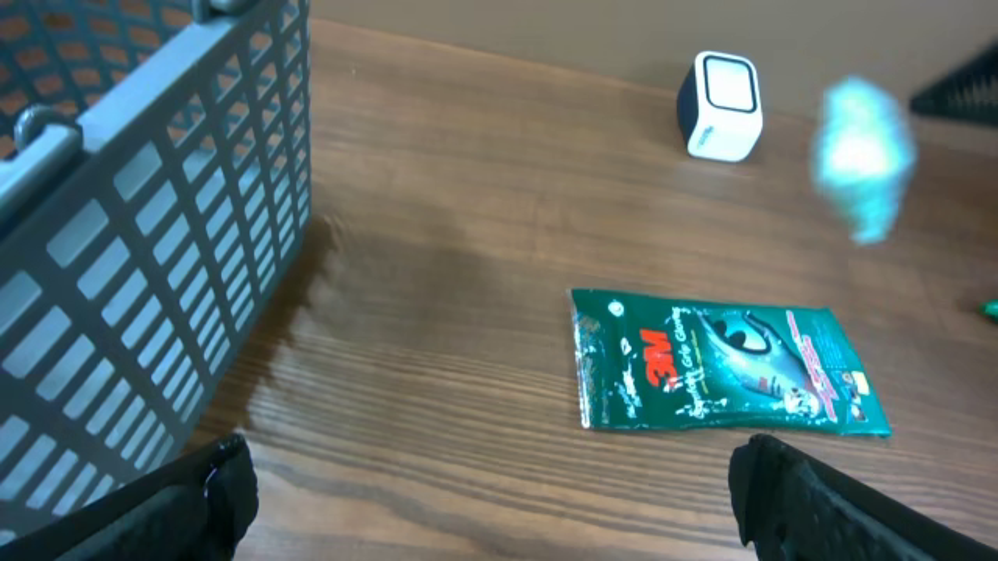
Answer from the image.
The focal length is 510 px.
In which lateral direction, left or right, does the green pouch near <691, 365> sit relative to the gripper?

Right

Quick one: gripper-relative move to the basket near <158, 172>, all three components? A rough figure will do.

Left 153 mm, up 17 mm, forward 153 mm

what depth is the green pouch near <691, 365> at
A rough figure will do.

463 mm

